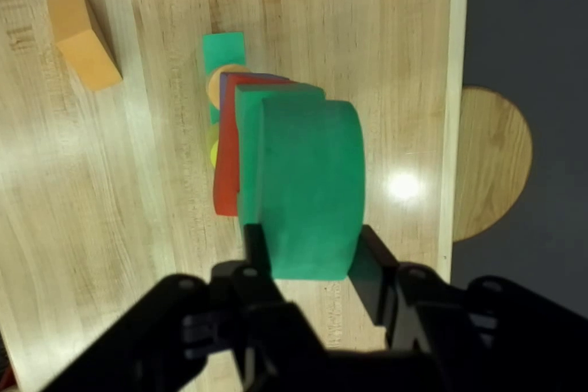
the green block at pixel (311, 147) longest visible dimension: 7.3cm
the green block at pixel (311, 147)_width: 4.0cm
